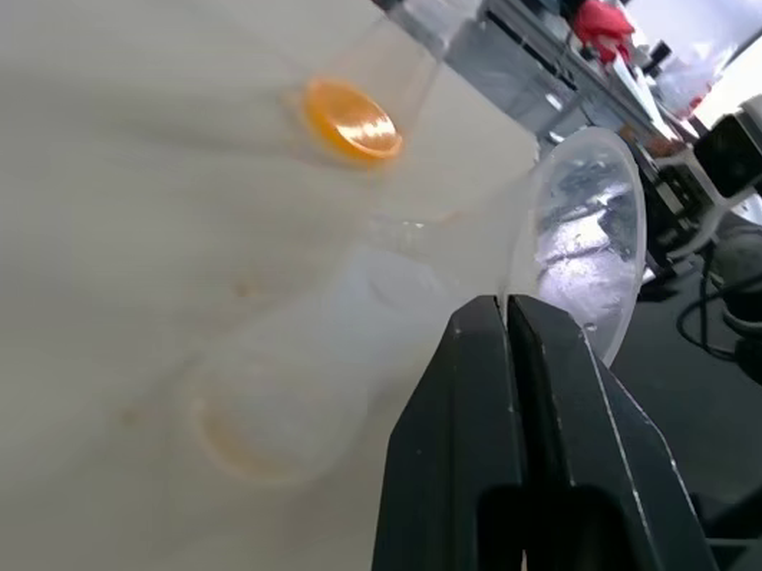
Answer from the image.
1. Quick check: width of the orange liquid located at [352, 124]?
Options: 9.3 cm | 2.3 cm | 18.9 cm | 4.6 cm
9.3 cm
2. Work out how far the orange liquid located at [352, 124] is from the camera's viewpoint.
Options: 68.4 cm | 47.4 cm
47.4 cm
